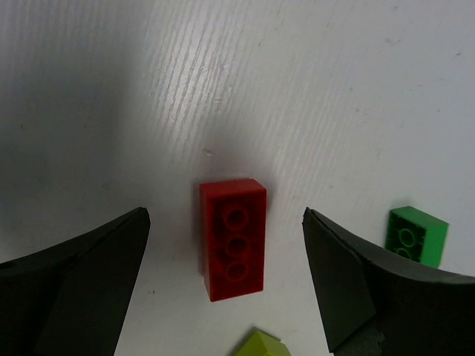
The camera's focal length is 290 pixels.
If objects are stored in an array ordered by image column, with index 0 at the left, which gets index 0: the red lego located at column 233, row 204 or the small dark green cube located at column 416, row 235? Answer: the red lego
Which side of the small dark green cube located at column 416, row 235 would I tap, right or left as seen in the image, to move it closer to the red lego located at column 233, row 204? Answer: right
